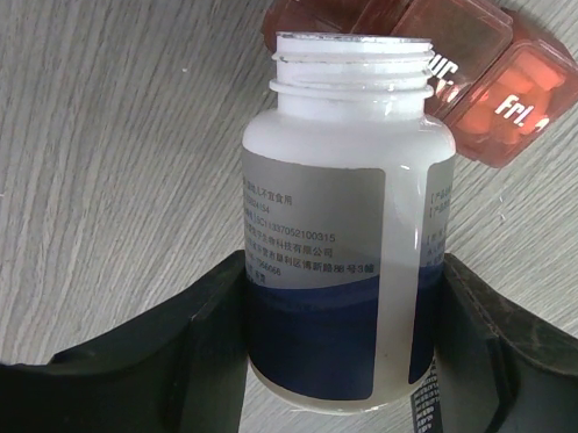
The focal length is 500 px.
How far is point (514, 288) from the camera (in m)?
0.24
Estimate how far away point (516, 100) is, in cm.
14.0
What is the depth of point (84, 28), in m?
0.15
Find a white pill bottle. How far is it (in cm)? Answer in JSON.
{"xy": [347, 152], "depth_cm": 9.8}
